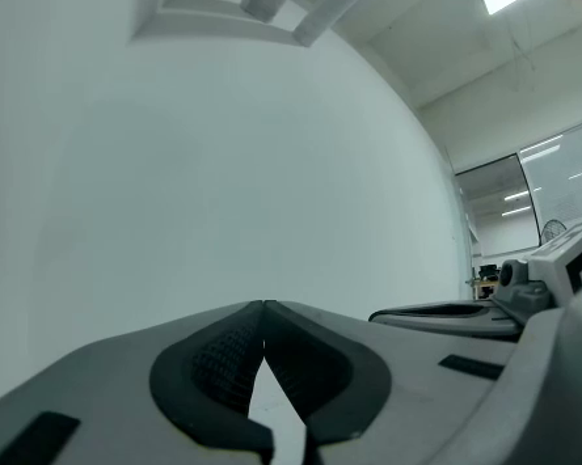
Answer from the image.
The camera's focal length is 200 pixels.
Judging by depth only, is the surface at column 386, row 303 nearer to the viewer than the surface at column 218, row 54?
no

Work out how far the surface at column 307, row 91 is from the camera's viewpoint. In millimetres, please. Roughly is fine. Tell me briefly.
I'd estimate 579mm.

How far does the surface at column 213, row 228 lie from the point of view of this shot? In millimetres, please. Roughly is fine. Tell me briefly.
Approximately 327mm.

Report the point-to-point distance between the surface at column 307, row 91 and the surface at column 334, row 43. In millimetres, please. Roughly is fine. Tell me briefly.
Close to 767mm.

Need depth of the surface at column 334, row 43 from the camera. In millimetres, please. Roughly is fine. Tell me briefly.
That's 896mm.

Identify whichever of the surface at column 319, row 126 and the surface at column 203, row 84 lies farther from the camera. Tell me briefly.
The surface at column 319, row 126, I'd say.

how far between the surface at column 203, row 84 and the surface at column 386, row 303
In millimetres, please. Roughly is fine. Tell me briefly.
Estimated: 839mm.

